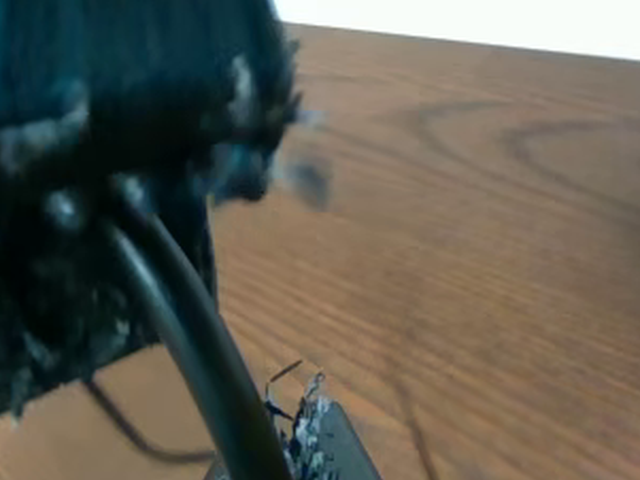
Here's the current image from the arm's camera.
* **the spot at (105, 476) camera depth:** 46.7 centimeters.
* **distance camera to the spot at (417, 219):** 51.6 centimeters.
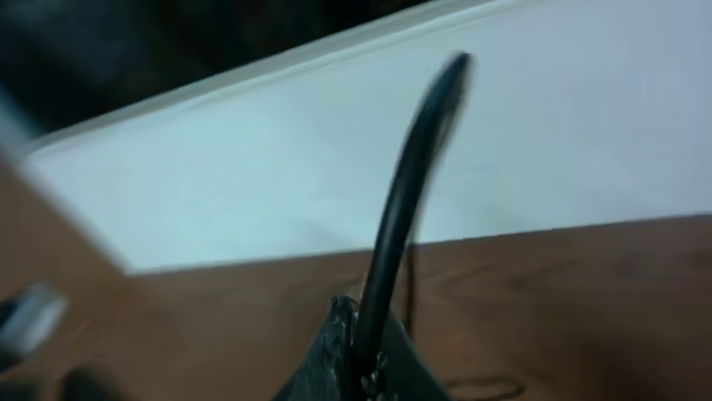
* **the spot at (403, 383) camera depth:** 6.0 centimeters.
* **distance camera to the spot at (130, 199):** 75.3 centimeters.
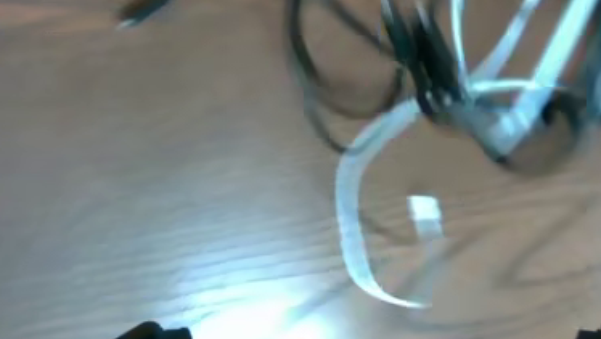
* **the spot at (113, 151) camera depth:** 32.5 centimeters.
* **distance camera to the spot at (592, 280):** 41.3 centimeters.
